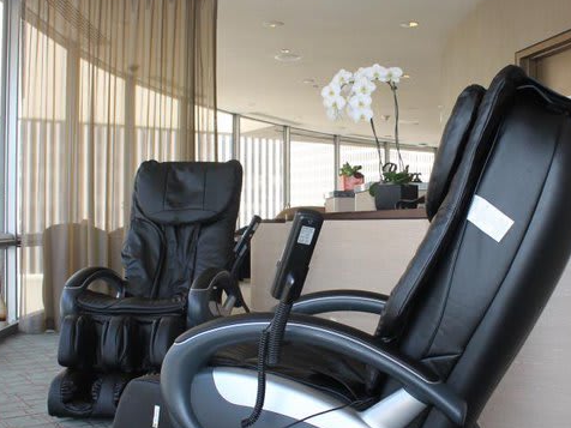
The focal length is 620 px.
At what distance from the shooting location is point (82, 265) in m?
5.53

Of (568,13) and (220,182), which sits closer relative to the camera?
(220,182)

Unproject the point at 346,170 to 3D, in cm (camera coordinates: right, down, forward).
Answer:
(39, -28, 402)

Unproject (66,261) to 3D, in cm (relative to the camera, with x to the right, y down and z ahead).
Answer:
(-187, 41, 548)

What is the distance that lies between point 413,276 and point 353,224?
1.63 m

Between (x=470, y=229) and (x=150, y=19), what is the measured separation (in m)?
5.25

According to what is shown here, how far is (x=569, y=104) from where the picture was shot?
106cm

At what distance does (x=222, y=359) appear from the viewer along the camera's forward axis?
4.20ft

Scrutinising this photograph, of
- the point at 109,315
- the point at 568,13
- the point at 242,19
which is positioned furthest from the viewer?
the point at 242,19

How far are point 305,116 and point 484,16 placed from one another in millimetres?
6590

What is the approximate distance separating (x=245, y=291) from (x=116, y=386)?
15.9 ft

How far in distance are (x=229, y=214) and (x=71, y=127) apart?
2650 mm

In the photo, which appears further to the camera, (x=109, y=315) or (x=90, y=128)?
(x=90, y=128)

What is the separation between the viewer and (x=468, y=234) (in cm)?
106

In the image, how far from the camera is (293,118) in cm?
1292

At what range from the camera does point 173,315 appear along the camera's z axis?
305 centimetres

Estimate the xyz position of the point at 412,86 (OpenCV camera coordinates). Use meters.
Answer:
(2.15, -2.16, 10.50)

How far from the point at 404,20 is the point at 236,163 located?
4219 millimetres

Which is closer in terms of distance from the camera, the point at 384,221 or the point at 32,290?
the point at 384,221

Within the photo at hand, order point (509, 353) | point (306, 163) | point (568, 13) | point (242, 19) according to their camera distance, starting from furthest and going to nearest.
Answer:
1. point (306, 163)
2. point (242, 19)
3. point (568, 13)
4. point (509, 353)

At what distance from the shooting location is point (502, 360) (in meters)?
1.08

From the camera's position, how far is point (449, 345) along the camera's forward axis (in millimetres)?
1078

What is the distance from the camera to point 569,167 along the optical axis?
1007mm
